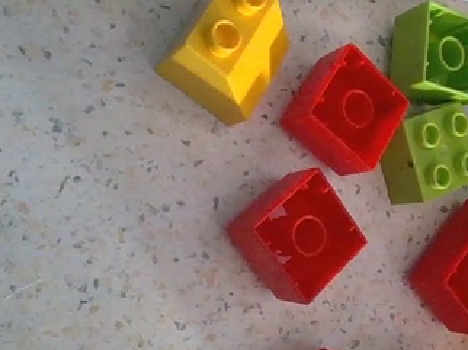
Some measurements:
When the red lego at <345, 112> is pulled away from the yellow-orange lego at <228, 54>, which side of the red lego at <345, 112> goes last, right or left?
left

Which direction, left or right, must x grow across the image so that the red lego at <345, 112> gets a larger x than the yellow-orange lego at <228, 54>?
right

